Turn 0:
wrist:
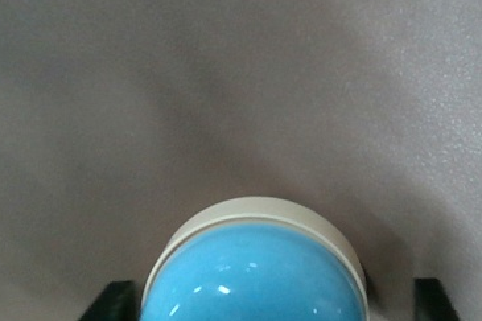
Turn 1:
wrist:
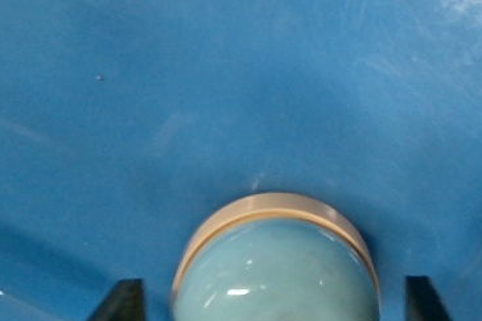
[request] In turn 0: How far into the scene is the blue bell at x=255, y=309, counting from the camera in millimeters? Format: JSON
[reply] {"answer_mm": 116}
